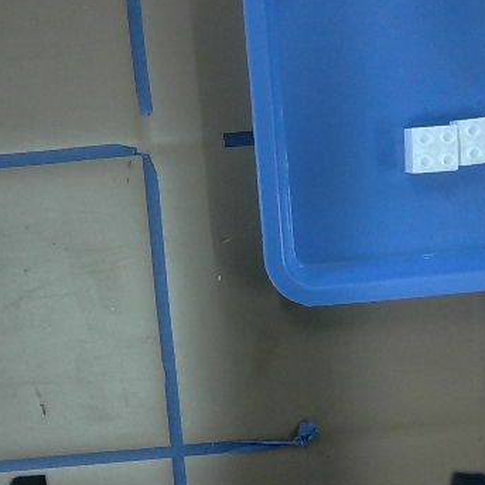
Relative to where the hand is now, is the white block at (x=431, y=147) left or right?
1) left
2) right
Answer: 2
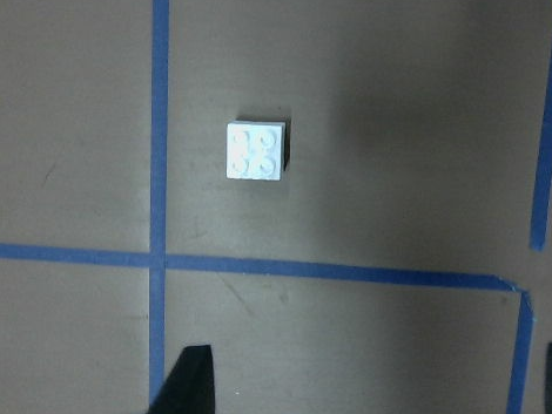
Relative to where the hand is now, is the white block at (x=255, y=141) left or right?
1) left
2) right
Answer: 1
